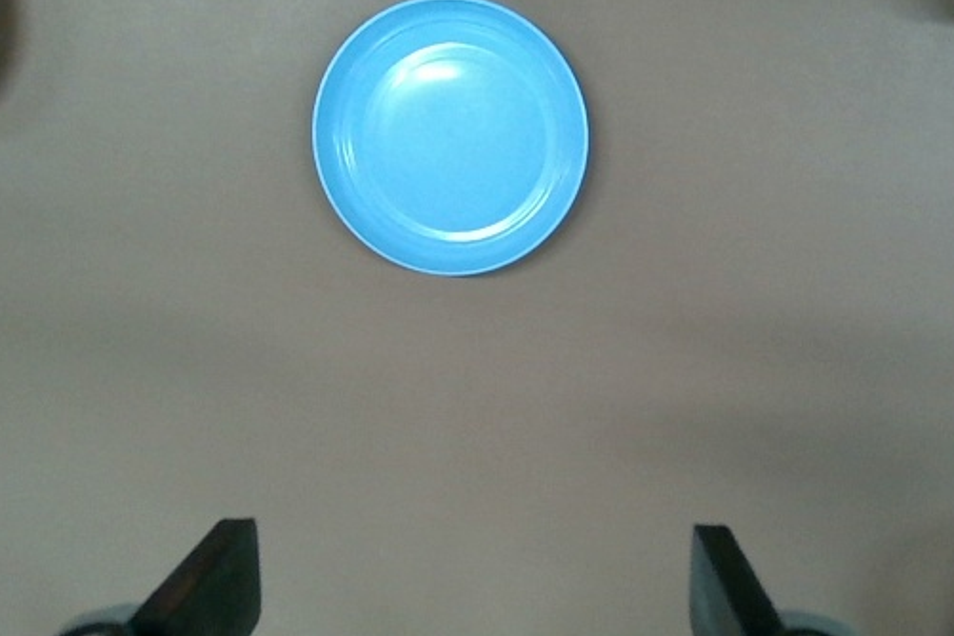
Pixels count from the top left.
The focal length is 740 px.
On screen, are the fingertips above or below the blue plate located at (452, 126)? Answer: below
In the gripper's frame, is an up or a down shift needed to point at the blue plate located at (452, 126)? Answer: up
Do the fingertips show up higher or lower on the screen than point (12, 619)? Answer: higher
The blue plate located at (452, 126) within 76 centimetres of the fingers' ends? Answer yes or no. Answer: yes
